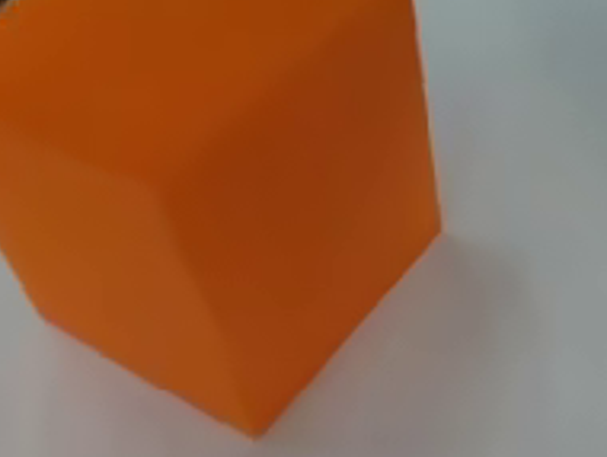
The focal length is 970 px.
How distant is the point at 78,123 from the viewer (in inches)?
4.42

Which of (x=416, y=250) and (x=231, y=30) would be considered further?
(x=416, y=250)

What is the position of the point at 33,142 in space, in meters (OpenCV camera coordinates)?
(-0.032, -0.010, 0.112)

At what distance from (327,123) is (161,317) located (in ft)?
0.109

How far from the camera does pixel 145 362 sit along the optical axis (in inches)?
5.58

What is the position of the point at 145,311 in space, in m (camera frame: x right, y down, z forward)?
(-0.021, 0.011, 0.128)

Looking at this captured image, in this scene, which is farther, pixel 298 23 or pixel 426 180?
pixel 426 180

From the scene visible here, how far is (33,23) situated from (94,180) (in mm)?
34

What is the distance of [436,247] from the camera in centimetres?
15.5

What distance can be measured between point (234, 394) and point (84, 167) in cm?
3.9

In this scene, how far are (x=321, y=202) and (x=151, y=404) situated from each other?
0.042 metres

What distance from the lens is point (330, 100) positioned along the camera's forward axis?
121 mm

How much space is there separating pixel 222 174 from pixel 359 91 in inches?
1.02

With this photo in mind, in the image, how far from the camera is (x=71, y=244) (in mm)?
127

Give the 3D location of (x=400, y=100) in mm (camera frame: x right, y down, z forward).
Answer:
(13, -17, 135)

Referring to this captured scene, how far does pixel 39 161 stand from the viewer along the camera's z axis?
4.48 inches

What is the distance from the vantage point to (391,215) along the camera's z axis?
0.143m

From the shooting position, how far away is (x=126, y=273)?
0.123 m

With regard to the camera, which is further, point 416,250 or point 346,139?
point 416,250

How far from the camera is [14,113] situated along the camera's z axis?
0.116 metres

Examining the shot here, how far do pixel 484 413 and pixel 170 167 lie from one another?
0.057 metres
